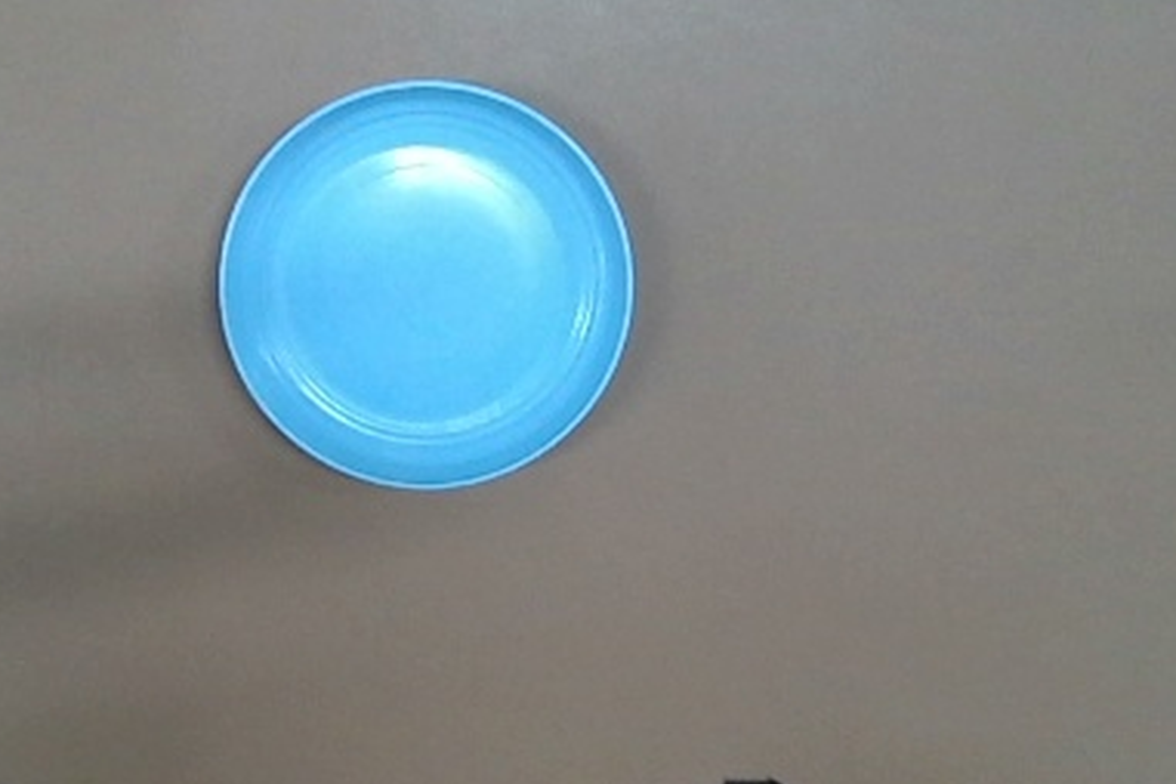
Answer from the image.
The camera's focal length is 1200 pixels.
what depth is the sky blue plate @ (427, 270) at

About 23.2 inches

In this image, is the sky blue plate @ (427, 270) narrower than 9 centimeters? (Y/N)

N

